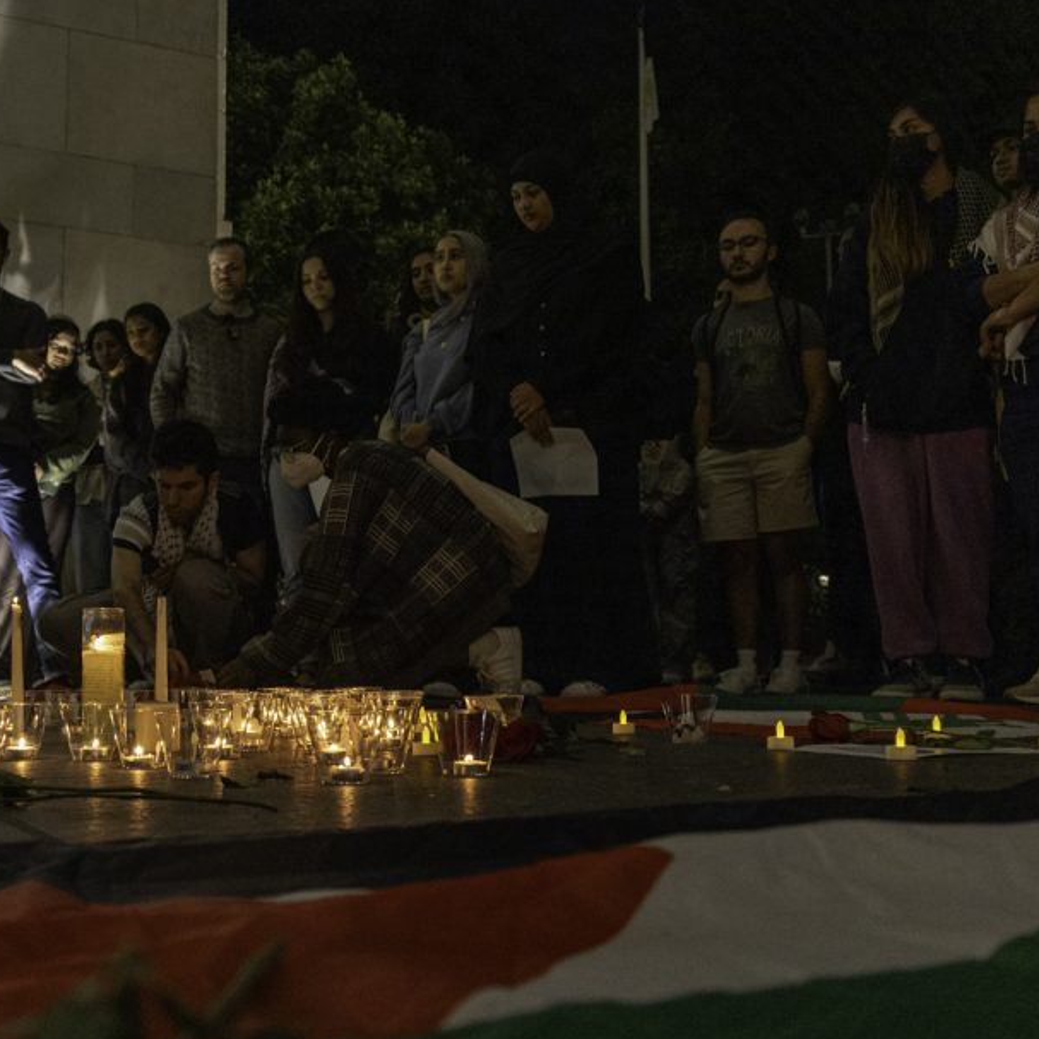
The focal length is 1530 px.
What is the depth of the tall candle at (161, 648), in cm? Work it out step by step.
Endpoints: (161, 596), (161, 702)
True span ≈ 22.8 cm
Apparent span = 702 − 596 = 106 px
Distance from the camera = focal length × true span ÷ apparent span = 1530 × 22.8 ÷ 106 = 329.1 cm
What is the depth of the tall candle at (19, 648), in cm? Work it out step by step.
Endpoints: (15, 598), (18, 700)
True span ≈ 25.2 cm
Apparent span = √((18 − 15)² + (700 − 598)²) = 102 px
Distance from the camera = focal length × true span ÷ apparent span = 1530 × 25.2 ÷ 102 = 378.0 cm
